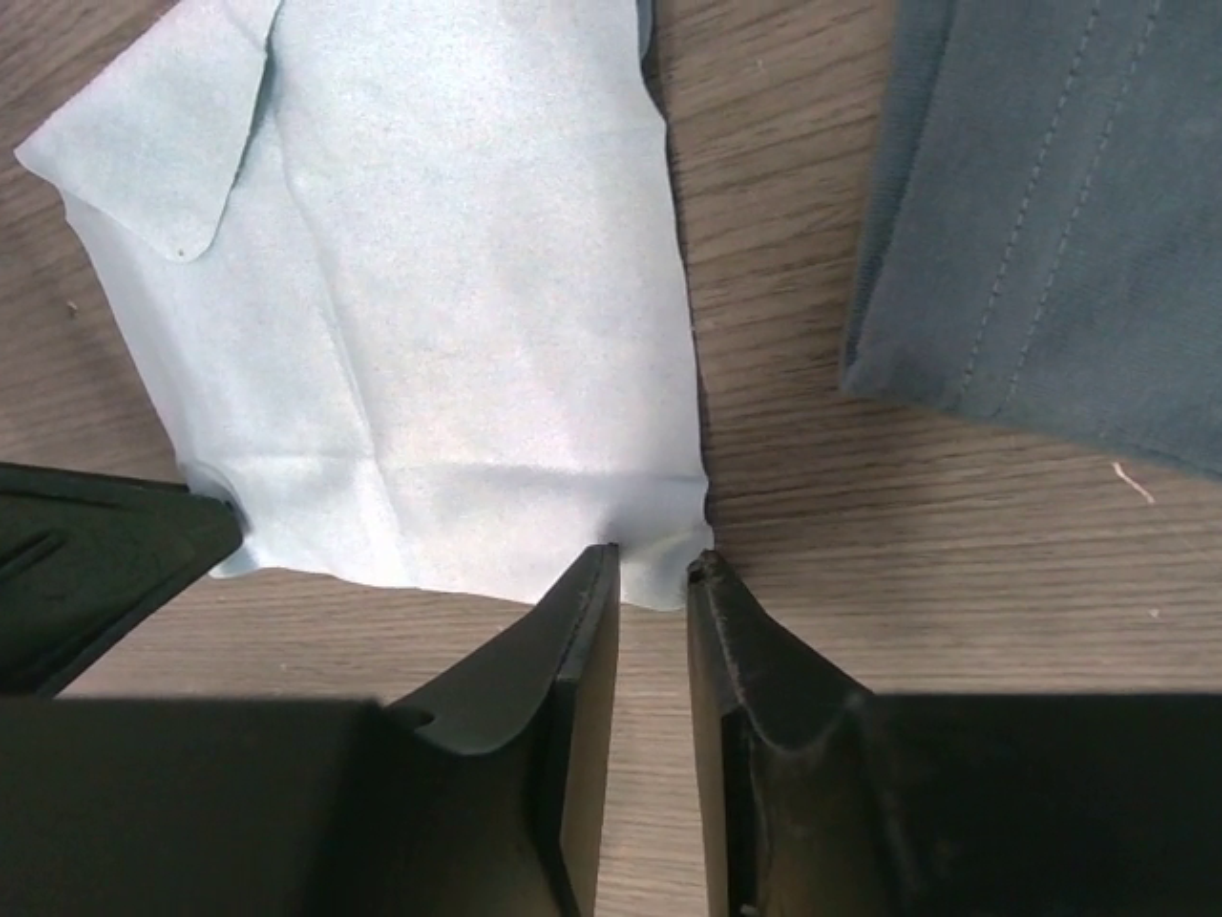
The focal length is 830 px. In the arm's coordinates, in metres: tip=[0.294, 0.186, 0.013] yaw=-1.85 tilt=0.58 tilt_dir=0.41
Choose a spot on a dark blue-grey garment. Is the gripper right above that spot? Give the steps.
Dark blue-grey garment: pixel (1171, 253)
Spot straight below the gripper: (651, 563)
Gap right in the image ≈ 0.070 m
Gap up in the image ≈ 0.061 m
Image right, in the arm's axes = (cos(yaw), sin(yaw)) = (cos(-1.85), sin(-1.85)) = (-0.276, -0.961)
Image up, in the arm's axes = (-sin(yaw), cos(yaw)) = (0.961, -0.276)
Move = gap right · image right + gap up · image up = 0.070 · (-0.276, -0.961) + 0.061 · (0.961, -0.276) = (0.039, -0.084) m
New position = tip + move = (0.294, 0.186) + (0.039, -0.084) = (0.333, 0.102) m
Length of the move = √(0.039² + (-0.084)²) = 0.093 m
Lined up (within 0.02 m)? 0.093 ≥ 0.02, so no
